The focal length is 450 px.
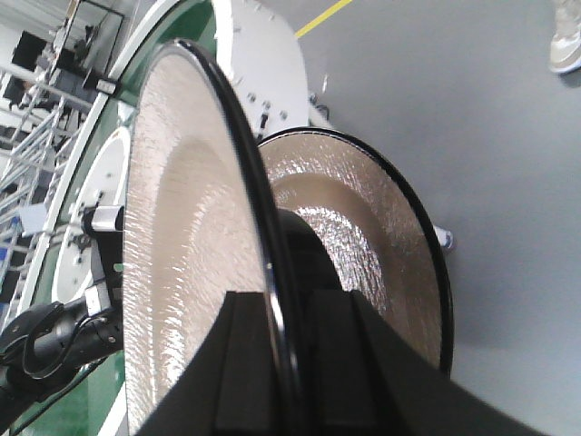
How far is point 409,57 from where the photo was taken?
1641 mm

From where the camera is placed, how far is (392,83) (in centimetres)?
165.4

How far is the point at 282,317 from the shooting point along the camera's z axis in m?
0.088

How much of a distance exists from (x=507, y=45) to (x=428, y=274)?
1.341m

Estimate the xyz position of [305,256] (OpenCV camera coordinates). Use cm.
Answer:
(0.6, 2.0, 17.2)

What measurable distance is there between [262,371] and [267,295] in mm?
17

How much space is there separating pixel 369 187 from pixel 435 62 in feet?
4.764

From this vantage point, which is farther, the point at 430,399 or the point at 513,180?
the point at 513,180

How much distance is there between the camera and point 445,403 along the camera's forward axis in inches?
2.73

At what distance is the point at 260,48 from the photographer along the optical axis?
888mm

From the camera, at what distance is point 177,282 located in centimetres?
23.0

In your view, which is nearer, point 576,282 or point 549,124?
point 576,282

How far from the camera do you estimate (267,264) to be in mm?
97

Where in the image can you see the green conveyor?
(71,413)

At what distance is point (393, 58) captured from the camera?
1680mm

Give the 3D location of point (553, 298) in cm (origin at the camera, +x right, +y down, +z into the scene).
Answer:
(61.4, 22.2, 105.6)

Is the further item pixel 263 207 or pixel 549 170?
pixel 549 170
